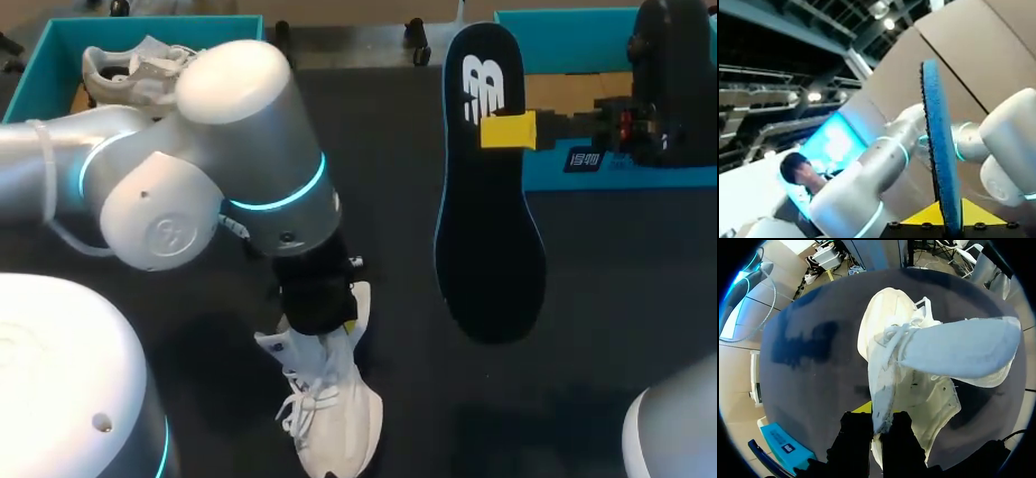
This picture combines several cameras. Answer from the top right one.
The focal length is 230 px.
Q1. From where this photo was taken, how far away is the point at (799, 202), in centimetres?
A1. 212.1cm.

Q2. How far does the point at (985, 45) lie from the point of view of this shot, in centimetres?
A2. 159.8cm.

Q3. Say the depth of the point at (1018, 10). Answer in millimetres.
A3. 1533mm.

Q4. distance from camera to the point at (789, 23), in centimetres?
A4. 480.5cm.

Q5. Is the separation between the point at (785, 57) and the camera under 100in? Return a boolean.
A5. False

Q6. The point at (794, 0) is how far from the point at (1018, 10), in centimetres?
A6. 450.4cm.

